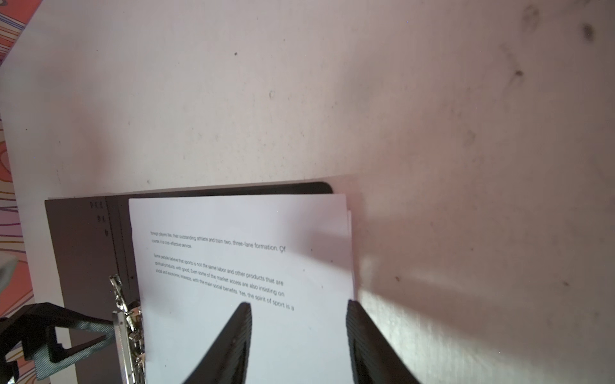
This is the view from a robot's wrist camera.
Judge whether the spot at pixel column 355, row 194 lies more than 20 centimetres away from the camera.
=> Nope.
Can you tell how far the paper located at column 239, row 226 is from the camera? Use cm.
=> Its depth is about 14.0 centimetres.
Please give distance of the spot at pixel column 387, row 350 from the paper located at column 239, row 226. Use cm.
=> Close to 10.2 centimetres.
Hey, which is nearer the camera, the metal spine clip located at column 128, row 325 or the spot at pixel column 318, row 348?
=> The spot at pixel column 318, row 348 is closest.
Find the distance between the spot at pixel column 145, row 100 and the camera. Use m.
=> Its depth is about 0.179 metres.
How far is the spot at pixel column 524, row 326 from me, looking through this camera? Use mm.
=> 77 millimetres or so.
